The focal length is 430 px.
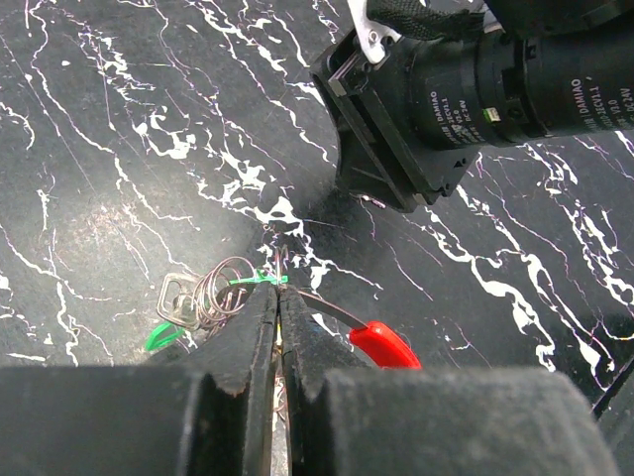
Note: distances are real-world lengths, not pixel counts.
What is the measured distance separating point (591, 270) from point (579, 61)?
0.911ft

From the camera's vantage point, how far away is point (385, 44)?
19.9cm

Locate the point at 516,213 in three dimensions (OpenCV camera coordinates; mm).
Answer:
(167, -20, 373)

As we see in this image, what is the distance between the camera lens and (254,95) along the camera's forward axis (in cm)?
33.2

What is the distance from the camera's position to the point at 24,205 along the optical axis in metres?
0.242

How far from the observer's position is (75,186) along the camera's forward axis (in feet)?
0.843

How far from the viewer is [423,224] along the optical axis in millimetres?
335

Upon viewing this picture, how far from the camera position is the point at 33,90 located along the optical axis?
0.893 ft

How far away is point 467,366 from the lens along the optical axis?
0.299m

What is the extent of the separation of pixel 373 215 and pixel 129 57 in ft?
0.712

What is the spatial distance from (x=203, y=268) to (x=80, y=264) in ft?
0.234

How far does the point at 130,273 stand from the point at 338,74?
6.39 inches

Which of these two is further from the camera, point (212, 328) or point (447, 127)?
point (212, 328)

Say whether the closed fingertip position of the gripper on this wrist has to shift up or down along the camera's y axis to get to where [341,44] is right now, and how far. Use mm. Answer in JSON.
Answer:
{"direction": "up", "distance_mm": 110}

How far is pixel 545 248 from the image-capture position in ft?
1.206

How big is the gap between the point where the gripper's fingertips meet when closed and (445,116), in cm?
11.3

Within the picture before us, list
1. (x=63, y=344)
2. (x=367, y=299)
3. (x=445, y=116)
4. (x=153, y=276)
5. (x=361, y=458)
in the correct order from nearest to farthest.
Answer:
(x=361, y=458) → (x=445, y=116) → (x=63, y=344) → (x=153, y=276) → (x=367, y=299)

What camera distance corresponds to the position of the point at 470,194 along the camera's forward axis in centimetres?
36.4

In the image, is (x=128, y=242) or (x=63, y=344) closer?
(x=63, y=344)

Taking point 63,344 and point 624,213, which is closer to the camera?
point 63,344

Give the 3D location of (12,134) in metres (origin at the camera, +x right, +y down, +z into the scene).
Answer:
(-0.194, -0.066, 0.256)

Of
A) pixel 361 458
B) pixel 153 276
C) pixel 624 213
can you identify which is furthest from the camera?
pixel 624 213

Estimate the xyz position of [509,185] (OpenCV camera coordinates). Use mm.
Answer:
(166, -45, 384)

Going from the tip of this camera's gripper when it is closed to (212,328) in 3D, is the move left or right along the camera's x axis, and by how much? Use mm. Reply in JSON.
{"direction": "left", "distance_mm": 49}

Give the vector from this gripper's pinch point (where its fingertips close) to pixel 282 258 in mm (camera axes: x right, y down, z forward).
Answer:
(-9, -6, 136)

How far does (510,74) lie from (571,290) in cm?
25.1

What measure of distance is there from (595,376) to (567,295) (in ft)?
0.206
